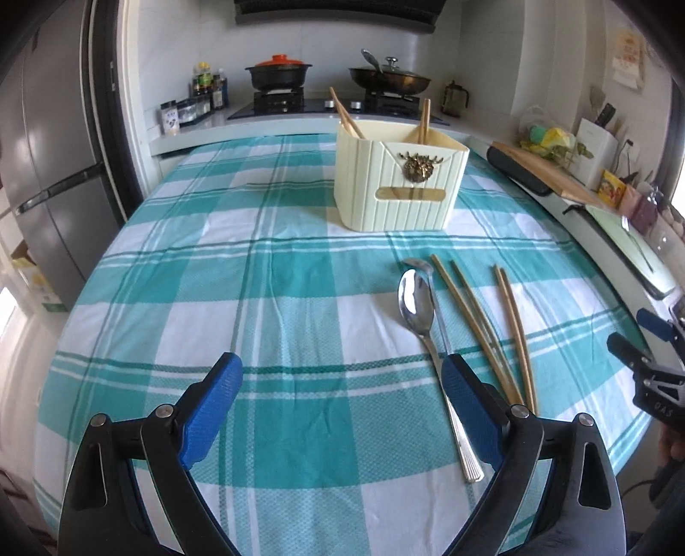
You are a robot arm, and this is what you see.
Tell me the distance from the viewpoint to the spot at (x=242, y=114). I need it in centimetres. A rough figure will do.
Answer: roughly 69 centimetres
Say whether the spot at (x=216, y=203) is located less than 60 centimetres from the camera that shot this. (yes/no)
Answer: yes
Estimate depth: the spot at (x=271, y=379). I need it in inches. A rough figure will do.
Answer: roughly 8 inches
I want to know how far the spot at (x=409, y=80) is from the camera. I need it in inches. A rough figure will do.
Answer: roughly 28 inches
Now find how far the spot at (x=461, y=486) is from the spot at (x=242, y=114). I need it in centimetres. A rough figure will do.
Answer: roughly 97 centimetres
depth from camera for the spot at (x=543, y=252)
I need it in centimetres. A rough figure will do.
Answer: roughly 35 centimetres
